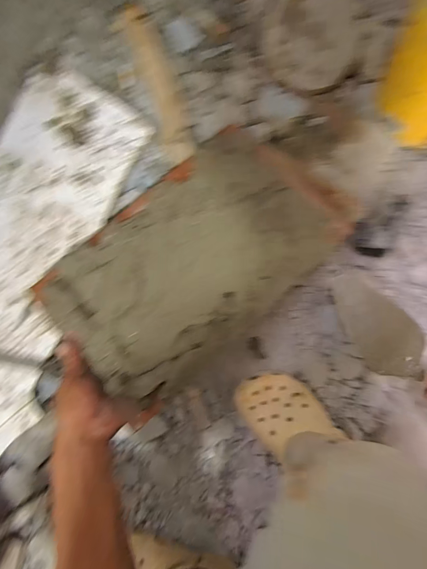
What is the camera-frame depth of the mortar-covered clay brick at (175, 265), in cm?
43.6
